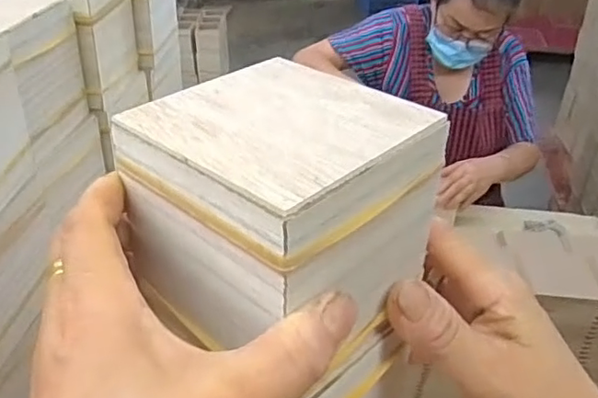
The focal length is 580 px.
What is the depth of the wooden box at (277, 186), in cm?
22.7
